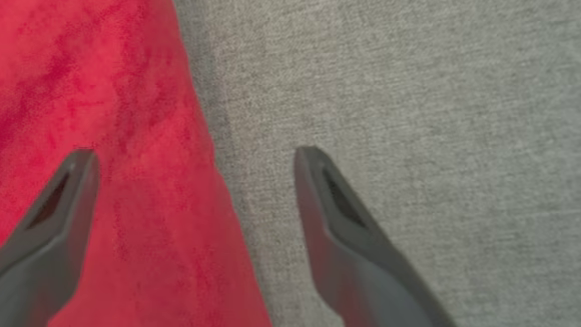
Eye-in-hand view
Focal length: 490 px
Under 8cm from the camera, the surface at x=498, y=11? no
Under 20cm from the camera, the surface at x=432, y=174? yes
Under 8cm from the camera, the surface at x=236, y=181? no
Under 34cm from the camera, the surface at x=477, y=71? yes
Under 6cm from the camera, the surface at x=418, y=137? no
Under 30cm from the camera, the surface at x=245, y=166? yes
